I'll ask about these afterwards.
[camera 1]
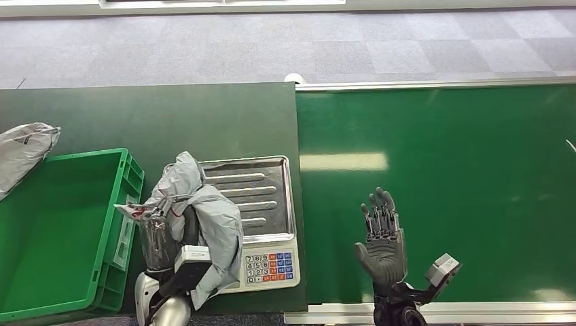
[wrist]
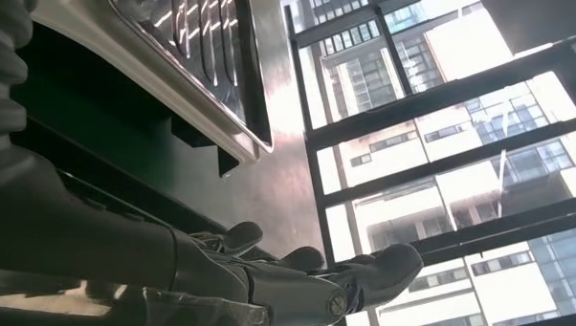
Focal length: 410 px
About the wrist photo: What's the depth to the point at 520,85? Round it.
10 feet

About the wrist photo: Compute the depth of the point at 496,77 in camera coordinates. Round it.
10 feet

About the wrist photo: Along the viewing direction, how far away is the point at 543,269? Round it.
8 feet

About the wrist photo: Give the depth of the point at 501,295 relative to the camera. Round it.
8 feet

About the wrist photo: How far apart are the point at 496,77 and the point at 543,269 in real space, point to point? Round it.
5 feet

